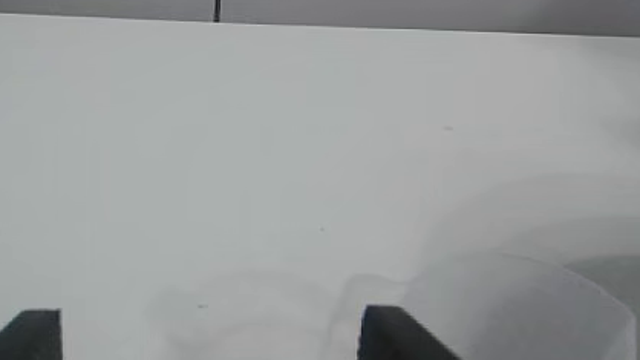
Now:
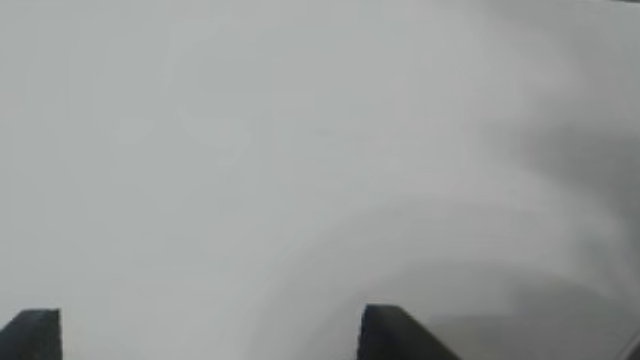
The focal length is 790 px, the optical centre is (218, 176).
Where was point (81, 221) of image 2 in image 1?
[252, 186]
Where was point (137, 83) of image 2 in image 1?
[287, 100]
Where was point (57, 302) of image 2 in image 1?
[238, 238]
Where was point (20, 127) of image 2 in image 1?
[192, 129]
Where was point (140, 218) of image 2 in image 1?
[304, 184]
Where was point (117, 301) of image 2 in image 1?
[292, 238]
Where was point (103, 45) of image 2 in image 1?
[254, 78]
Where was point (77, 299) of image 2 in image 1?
[256, 236]
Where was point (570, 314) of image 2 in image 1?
out of view
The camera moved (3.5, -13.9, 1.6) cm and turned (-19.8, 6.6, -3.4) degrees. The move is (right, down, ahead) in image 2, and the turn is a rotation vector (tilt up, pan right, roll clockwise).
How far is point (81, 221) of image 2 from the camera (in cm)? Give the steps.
In image 1: (252, 186)
Lens distortion: small
Without the rotation = (252, 186) rotated by (19.8, -6.6, 3.4) degrees = (167, -98)
Parallax in y = -98 − 221 = -319 px
Pixels from centre = -98 − 176 = -274 px
Depth = (focal length × move down − pixels from centre × move ahead) ÷ parallax = (790 × (-13.9) − (-274) × 1.6) ÷ (-319) = (-10981 − (-438.4)) ÷ (-319) = -10542.6 ÷ (-319) = 33.0 cm
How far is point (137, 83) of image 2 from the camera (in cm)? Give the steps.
In image 1: (287, 100)
Lens distortion: small
Without the rotation = (287, 100) rotated by (19.8, -6.6, 3.4) degrees = (211, -195)
Parallax in y = -195 − 83 = -278 px
Pixels from centre = -195 − 176 = -371 px
Depth = (focal length × move down − pixels from centre × move ahead) ÷ parallax = (790 × (-13.9) − (-371) × 1.6) ÷ (-278) = (-10981 − (-593.6)) ÷ (-278) = -10387.4 ÷ (-278) = 37.4 cm
